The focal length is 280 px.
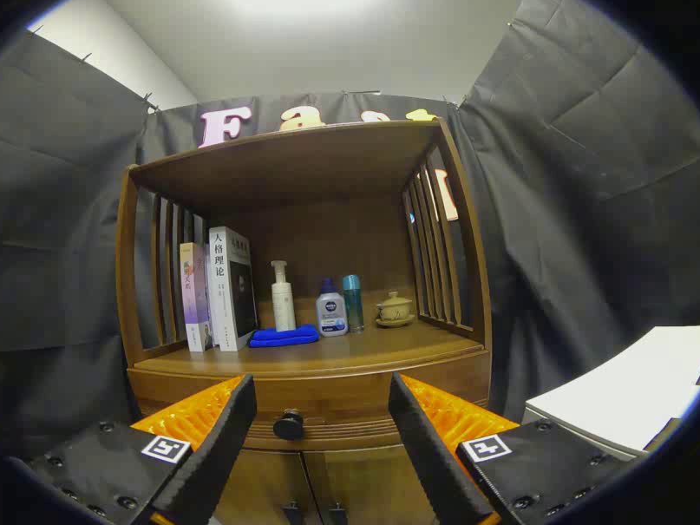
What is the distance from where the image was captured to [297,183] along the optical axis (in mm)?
597

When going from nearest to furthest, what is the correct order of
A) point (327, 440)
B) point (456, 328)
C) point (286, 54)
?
point (327, 440), point (456, 328), point (286, 54)

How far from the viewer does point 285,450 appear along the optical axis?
12.01 inches

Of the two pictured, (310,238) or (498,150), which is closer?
(310,238)

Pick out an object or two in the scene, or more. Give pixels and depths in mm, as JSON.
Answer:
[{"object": "brown wooden countertop", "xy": [330, 354], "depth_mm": 433}, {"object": "round black drawer knob", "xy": [287, 424], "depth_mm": 279}]

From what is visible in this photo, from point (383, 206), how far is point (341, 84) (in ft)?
8.330

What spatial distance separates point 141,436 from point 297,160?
1.704 feet

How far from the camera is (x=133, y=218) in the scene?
38.8cm

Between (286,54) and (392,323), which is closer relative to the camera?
(392,323)

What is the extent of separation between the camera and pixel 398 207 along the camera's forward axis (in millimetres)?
745

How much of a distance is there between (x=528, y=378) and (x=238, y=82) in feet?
12.119

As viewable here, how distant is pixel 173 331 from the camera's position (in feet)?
1.594

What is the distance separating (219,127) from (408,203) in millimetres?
1604

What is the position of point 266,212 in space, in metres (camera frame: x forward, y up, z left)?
(0.736, 0.158, 0.224)

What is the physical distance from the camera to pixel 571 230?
832mm

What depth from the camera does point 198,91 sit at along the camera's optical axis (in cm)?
235.2

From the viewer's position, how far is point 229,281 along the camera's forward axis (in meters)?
0.503

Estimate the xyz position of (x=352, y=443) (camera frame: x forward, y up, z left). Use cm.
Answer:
(30.8, -27.8, -0.9)
